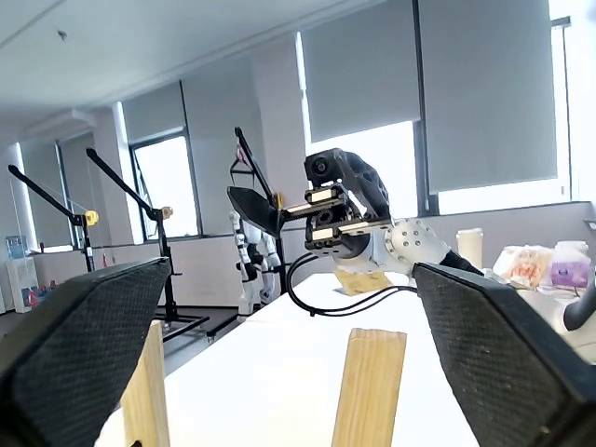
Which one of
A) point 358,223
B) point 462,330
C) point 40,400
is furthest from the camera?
point 358,223

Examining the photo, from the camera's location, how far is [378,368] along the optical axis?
0.486ft

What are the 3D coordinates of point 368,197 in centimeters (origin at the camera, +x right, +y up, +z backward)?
(5.6, 3.7, -22.4)

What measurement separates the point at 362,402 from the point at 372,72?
9.214 ft

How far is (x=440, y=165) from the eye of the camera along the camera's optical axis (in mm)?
2337

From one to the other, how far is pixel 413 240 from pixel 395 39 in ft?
8.811

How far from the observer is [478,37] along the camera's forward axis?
2.108 m

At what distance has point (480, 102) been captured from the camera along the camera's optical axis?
7.116ft

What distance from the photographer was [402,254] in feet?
1.058

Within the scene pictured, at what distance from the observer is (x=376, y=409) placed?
14.6 centimetres

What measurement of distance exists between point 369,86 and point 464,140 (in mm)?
906

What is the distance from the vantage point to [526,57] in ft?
6.630

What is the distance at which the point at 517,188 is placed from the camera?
219.0 centimetres

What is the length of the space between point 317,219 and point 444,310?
0.564 ft

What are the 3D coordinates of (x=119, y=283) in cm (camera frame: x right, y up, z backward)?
(-4.5, -1.0, -7.2)

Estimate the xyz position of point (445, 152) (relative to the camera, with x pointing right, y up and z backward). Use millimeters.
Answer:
(1205, 751, -2310)

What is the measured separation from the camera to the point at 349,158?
230 millimetres

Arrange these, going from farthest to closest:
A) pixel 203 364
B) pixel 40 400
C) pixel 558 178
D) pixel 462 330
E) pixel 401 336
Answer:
pixel 558 178 → pixel 203 364 → pixel 401 336 → pixel 462 330 → pixel 40 400

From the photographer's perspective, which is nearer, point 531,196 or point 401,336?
point 401,336

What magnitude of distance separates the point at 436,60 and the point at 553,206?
1.423m

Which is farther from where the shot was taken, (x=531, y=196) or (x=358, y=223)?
(x=531, y=196)

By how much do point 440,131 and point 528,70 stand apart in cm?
67.6
